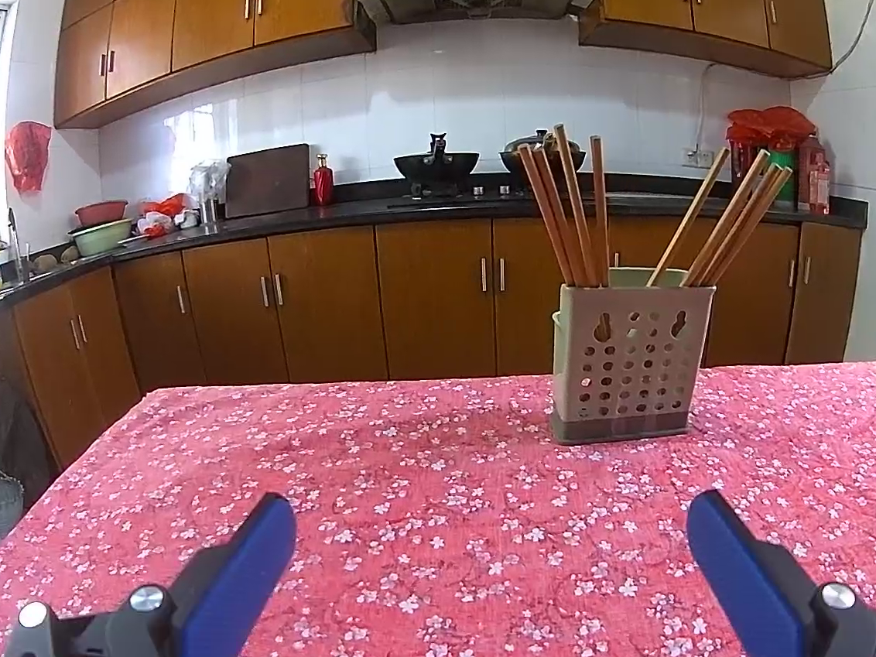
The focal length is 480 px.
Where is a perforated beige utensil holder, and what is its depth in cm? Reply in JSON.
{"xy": [627, 355], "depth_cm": 38.9}
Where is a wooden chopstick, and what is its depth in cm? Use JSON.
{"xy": [524, 149], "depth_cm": 28.1}
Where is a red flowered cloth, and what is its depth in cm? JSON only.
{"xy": [494, 652], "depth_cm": 22.1}
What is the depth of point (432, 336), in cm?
161.8
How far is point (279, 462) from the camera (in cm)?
38.8
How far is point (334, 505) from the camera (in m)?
0.34
